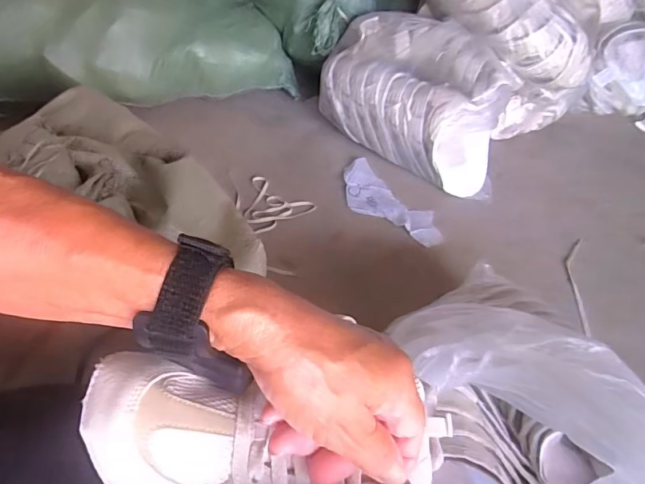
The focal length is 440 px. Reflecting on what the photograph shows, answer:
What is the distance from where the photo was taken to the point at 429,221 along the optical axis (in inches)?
38.83

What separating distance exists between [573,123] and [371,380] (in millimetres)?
1293

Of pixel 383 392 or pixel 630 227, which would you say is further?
pixel 630 227

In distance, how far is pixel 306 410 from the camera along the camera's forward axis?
201 millimetres

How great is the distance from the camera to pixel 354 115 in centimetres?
110.7

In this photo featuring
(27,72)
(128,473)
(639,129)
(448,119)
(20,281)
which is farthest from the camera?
(639,129)

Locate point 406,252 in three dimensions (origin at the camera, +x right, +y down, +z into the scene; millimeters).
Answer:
(179, 21, 943)

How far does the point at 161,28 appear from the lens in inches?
43.71

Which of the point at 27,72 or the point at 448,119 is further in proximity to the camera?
the point at 27,72

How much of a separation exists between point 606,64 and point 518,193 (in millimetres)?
586

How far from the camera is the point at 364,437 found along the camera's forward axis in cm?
21.1

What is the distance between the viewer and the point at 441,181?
104.7cm

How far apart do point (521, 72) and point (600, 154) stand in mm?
352

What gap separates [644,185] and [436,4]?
65.5 cm

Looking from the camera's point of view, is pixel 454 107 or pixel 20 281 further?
pixel 454 107

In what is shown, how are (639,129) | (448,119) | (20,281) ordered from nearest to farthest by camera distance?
(20,281) < (448,119) < (639,129)

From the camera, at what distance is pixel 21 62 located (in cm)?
105.6

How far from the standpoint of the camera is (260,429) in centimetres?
25.6

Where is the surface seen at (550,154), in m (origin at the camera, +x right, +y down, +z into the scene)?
(0.585, -0.224, 1.141)

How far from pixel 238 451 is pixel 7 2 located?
1.27 meters

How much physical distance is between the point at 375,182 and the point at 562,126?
0.58 m

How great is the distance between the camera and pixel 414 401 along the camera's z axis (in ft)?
0.76

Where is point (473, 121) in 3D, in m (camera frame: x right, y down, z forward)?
(0.331, -0.264, 0.972)
